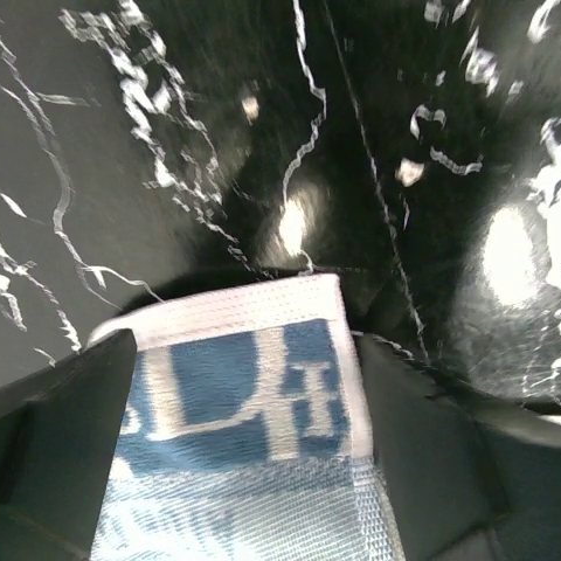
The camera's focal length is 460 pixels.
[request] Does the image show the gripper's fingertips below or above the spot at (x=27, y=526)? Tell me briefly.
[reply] In the image, the gripper's fingertips are above the spot at (x=27, y=526).
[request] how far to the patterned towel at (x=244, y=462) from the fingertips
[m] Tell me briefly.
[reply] 0.039 metres.
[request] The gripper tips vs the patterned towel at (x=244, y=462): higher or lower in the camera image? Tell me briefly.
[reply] In the camera image, the gripper tips appear higher than the patterned towel at (x=244, y=462).
